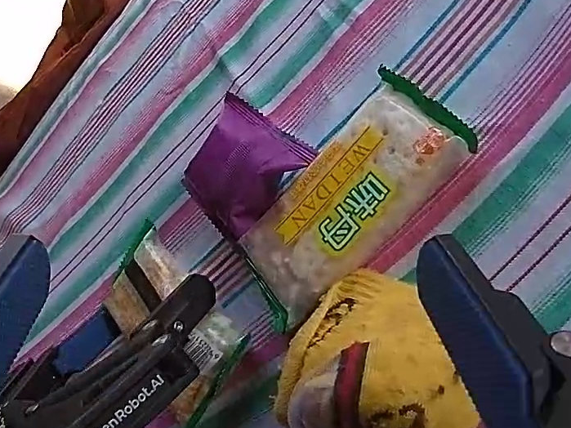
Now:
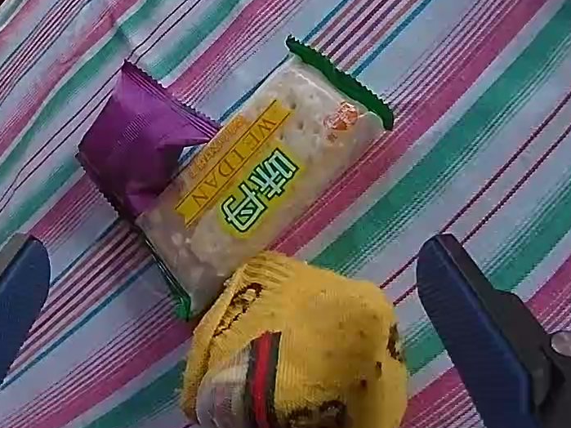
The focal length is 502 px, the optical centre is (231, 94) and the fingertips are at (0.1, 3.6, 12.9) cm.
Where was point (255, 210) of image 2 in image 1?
[349, 230]
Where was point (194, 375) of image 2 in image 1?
[288, 383]
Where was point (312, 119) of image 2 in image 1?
[403, 144]
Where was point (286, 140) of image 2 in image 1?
[378, 164]
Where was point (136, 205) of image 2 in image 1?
[239, 226]
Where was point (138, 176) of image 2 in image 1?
[241, 199]
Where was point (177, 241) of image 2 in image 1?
[277, 260]
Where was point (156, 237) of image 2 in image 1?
[257, 256]
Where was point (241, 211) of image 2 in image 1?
[337, 231]
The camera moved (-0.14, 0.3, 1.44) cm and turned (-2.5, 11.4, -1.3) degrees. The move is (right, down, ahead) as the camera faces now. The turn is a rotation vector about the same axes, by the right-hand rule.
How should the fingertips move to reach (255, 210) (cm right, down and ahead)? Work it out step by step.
Same point in image 1: (349, 230)
Lens distortion: too large to triangulate
Estimated depth ≈ 17.0 cm
Right of the camera = (x - centre x) · depth / focal length = (255 - 231) · 17.0 / 502 = 0.8 cm
Down from the camera = (y - centre y) · depth / focal length = (210 - 94) · 17.0 / 502 = 3.9 cm
Offset = (right, down, depth) - fingertips = (0.8, 3.9, 17.0) - (0.1, 3.6, 12.9) = (0.7, 0.3, 4.1) cm
If I closed now, would that point be between the fingertips? no
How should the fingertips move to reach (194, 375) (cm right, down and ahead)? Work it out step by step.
Same point in image 1: (288, 383)
Lens distortion: too large to triangulate
Estimated depth ≈ 14.0 cm
Right of the camera ≈ -1.2 cm
Down from the camera ≈ 8.8 cm
Offset = (right, down, depth) - fingertips = (-1.2, 8.8, 14.0) - (0.1, 3.6, 12.9) = (-1.3, 5.2, 1.1) cm
If I closed now, would that point be between the fingertips? no
